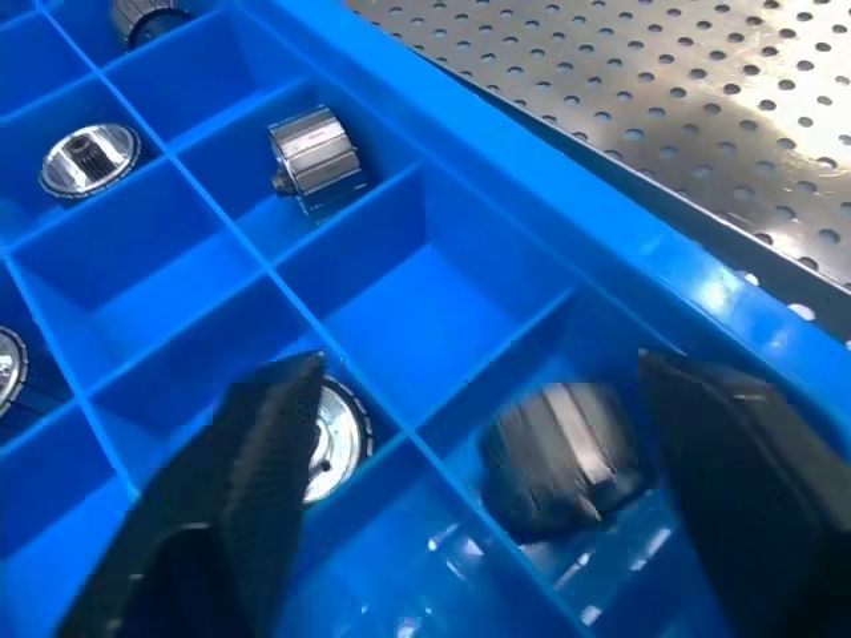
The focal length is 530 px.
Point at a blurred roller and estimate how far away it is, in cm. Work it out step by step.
Pixel: (567, 452)
Edges: (532, 391), (584, 527)
Span in the image = √((584 - 532)² + (527 - 391)²) = 146 px
Actual span ≈ 3.0 cm
Depth = focal length × actual span / span in the image = 530 × 3.0 / 146 = 10.9 cm
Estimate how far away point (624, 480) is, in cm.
10.6
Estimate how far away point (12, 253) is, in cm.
14.8
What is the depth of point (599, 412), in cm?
11.2
